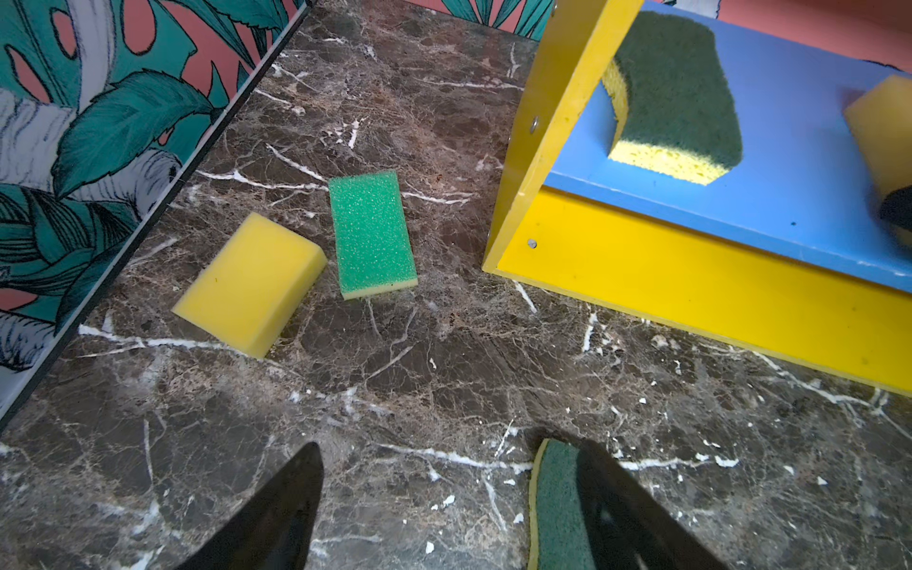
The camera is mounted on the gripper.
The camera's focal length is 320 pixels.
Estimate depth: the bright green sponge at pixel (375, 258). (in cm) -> roughly 29 cm
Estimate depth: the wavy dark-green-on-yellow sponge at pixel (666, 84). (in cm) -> roughly 19 cm
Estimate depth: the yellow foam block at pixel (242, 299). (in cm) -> roughly 26 cm
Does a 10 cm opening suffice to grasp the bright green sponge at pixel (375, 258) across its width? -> yes
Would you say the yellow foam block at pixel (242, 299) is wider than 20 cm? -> no
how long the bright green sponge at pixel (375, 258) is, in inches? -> roughly 5 in
